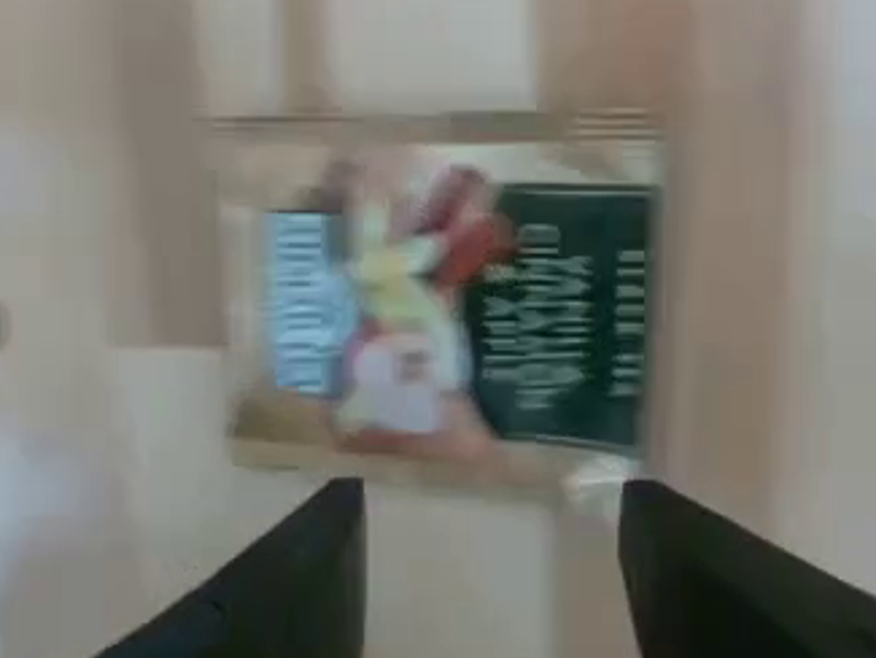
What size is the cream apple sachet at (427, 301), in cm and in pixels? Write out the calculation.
Physical size ≈ 7.5 cm
Endpoints: (227, 305), (650, 298)
Size in the image = √((650 − 227)² + (305 − 298)²) = 423 px
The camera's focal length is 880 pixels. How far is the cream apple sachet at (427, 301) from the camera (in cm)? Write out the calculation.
Depth = focal length × physical size / size in the image = 880 × 7.5 / 423 = 15.6 cm
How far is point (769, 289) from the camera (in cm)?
13.1
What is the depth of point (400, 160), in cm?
14.3
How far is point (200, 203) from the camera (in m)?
0.161
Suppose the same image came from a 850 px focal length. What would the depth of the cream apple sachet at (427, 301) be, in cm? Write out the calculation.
Depth = focal length × physical size / size in the image = 850 × 7.5 / 423 = 15.1 cm
